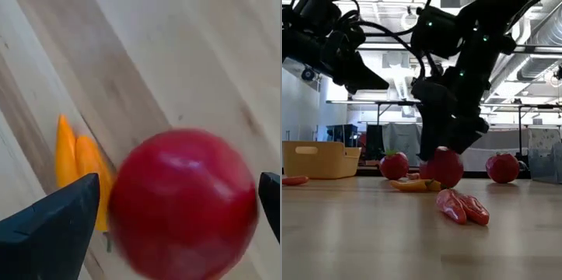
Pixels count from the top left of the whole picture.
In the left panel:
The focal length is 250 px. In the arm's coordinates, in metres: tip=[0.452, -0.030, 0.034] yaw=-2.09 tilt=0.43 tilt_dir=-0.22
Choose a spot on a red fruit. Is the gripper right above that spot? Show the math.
Red fruit: at (183, 204)
Where the gripper would land: (184, 183)
Gap right in the picture ≈ -0.001 m
Gap up in the picture ≈ -0.005 m
Picture right, in the arm's axes = (cos(yaw), sin(yaw)) = (cos(-2.09), sin(-2.09)) = (-0.496, -0.868)
Picture up, in the arm's axes = (-sin(yaw), cos(yaw)) = (0.868, -0.496)
Move = gap right * picture right + gap up * picture up = -0.001 * (-0.496, -0.868) + (-0.005) * (0.868, -0.496) = (-0.004, 0.003) m
Goal = tip + move = (0.452, -0.030) + (-0.004, 0.003) = (0.448, -0.027) m
Length of the move = sqrt((-0.004)^2 + 0.003^2) = 0.005 m
Lined up (within 0.02 m)? 0.005 < 0.02, so yes
